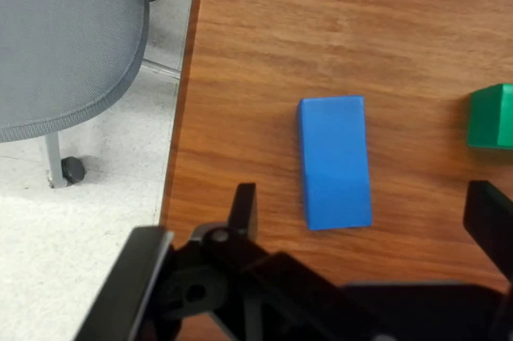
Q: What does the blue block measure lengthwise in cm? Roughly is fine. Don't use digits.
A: six centimetres
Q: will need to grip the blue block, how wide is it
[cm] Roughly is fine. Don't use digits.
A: three centimetres
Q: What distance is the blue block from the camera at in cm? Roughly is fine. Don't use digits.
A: eighteen centimetres
